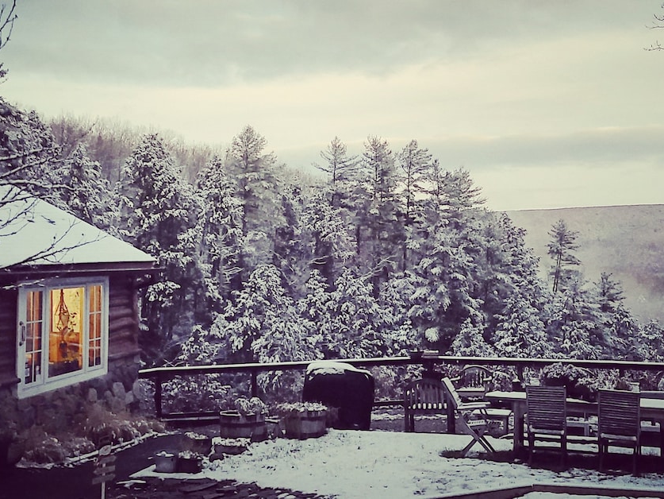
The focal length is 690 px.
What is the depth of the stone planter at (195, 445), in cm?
733.6
